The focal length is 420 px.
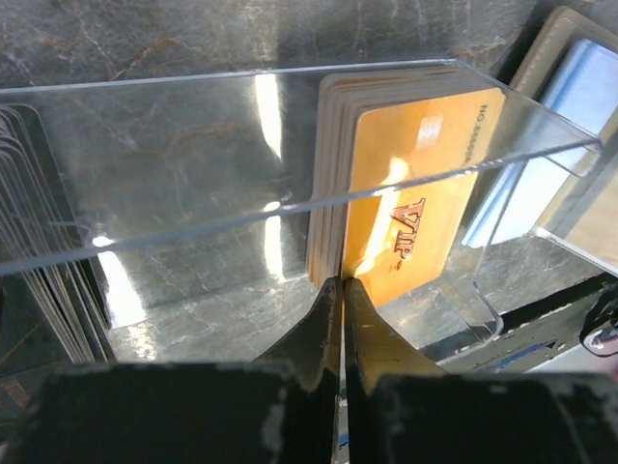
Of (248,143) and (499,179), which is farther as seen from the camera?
(499,179)

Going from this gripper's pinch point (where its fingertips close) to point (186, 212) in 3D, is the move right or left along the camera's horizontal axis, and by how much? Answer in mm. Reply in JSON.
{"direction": "left", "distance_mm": 53}

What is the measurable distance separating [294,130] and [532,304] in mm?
297

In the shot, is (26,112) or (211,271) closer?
(26,112)

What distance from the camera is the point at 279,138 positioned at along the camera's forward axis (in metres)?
0.14

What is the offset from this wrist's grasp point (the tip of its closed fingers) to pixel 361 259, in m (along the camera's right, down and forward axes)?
(0.005, -0.010, -0.007)

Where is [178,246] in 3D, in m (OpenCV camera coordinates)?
(-0.046, 0.005, 0.153)

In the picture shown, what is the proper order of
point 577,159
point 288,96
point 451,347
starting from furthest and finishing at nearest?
point 451,347, point 577,159, point 288,96

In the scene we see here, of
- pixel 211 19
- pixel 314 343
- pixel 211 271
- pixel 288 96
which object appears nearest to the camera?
pixel 314 343

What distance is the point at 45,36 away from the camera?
0.329ft

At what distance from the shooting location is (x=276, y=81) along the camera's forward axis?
0.417 feet

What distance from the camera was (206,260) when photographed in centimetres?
16.2

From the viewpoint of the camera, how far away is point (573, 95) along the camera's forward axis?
152mm

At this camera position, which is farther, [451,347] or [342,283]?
[451,347]

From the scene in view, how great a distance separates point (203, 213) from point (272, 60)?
5.6 cm

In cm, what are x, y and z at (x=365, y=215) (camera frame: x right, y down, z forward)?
(1.8, -0.5, 13.1)

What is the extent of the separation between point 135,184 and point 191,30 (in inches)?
1.90

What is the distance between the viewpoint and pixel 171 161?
0.13 m

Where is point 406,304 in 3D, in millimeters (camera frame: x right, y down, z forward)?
(58, 44, 246)

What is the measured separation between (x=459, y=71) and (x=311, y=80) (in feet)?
0.17

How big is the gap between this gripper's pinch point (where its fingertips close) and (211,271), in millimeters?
53

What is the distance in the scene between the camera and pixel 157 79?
11.5 cm

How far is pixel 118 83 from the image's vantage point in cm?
11.1

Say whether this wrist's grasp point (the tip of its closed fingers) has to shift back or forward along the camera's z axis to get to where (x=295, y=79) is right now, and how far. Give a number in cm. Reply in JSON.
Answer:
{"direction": "back", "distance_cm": 2.0}

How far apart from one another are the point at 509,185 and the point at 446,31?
2.83 inches

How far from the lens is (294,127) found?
139mm

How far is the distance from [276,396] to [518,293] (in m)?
0.32
